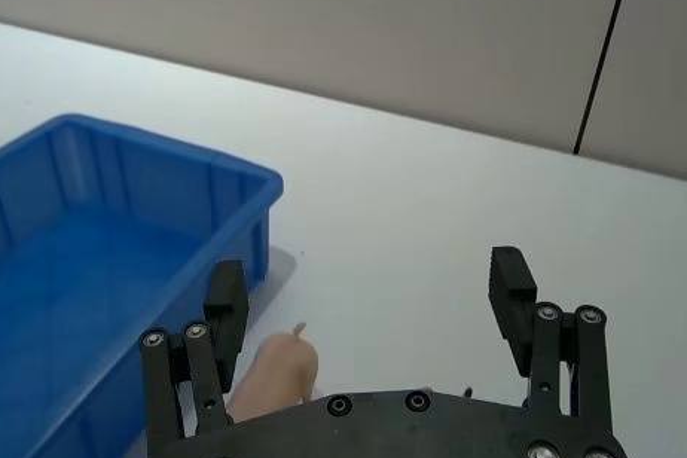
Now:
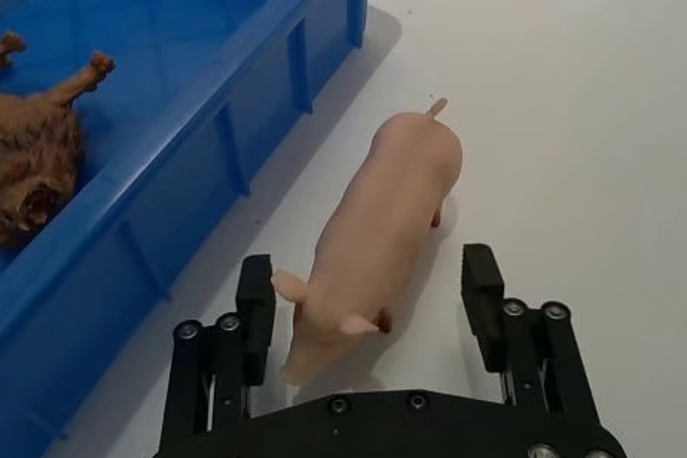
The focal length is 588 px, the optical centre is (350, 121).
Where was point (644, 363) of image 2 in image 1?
out of view
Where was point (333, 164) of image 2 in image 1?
[238, 371]
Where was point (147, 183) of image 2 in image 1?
[105, 384]
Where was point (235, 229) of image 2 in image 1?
hidden
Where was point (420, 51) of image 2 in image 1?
[308, 280]
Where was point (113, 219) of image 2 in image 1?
[83, 408]
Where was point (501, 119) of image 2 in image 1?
[363, 330]
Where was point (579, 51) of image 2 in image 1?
[423, 275]
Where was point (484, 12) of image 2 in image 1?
[357, 248]
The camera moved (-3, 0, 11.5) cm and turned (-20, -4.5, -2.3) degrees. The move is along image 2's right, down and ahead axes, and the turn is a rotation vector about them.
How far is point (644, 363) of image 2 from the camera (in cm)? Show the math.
Match in image 1: out of view, so can't triangulate
Estimated depth ≈ 18.2 cm
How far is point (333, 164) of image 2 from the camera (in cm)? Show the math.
Match in image 1: (238, 371)
Lens distortion: small
Corrected for the turn = (238, 371) rotated by (20, 4.5, 2.3) degrees = (287, 147)
Shift in x = 287 - 333 = -46 px
Pixels from centre = 287 - 350 = -63 px
Depth = (focal length * move right - pixels from centre * move ahead) / shift = (588 * (-3) - (-63) * 11.5) / (-46) = (-1764 - (-724.5)) / (-46) = -1039.5 / (-46) = 22.6 cm
